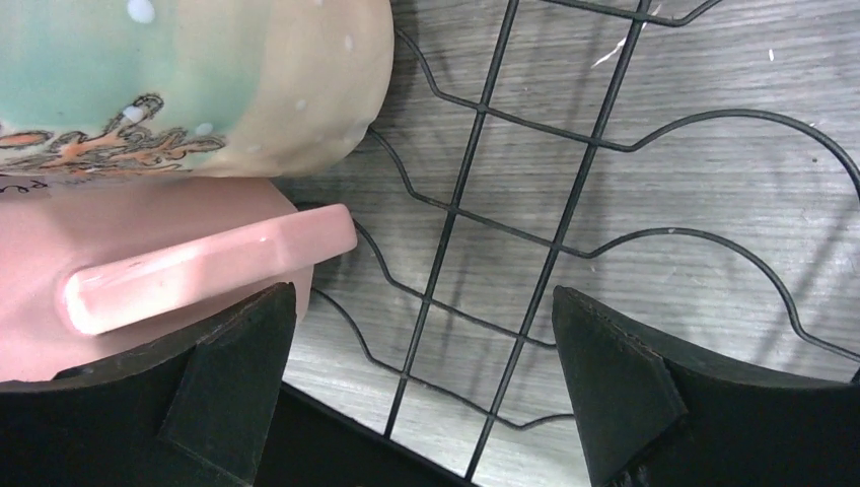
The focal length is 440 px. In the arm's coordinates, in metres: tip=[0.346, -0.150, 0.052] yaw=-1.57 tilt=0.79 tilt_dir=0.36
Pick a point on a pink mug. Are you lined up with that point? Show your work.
Pink mug: at (133, 258)
Going straight down, the gripper lands at: (453, 276)
Offset right in the image ≈ -0.042 m
Offset up in the image ≈ 0.023 m
Image right, in the arm's axes = (cos(yaw), sin(yaw)) = (cos(-1.57), sin(-1.57)) = (0.001, -1.000)
Image up, in the arm's axes = (-sin(yaw), cos(yaw)) = (1.000, 0.001)
Move = offset right × image right + offset up × image up = -0.042 × (0.001, -1.000) + 0.023 × (1.000, 0.001) = (0.023, 0.042) m
Goal = tip + move = (0.346, -0.150) + (0.023, 0.042) = (0.369, -0.108) m
Distance to move = √(0.023² + 0.042²) = 0.048 m
Lined up (within 0.02 m)? 0.048 ≥ 0.02, so no
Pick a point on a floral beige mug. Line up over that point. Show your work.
Floral beige mug: at (156, 86)
Going straight down, the gripper lands at: (453, 276)
Offset right in the image ≈ -0.029 m
Offset up in the image ≈ 0.058 m
Image right, in the arm's axes = (cos(yaw), sin(yaw)) = (cos(-1.57), sin(-1.57)) = (0.001, -1.000)
Image up, in the arm's axes = (-sin(yaw), cos(yaw)) = (1.000, 0.001)
Move = offset right × image right + offset up × image up = -0.029 × (0.001, -1.000) + 0.058 × (1.000, 0.001) = (0.058, 0.029) m
Goal = tip + move = (0.346, -0.150) + (0.058, 0.029) = (0.404, -0.121) m
Distance to move = √(0.058² + 0.029²) = 0.065 m
Lined up already (within 0.02 m)? 0.065 ≥ 0.02, so no
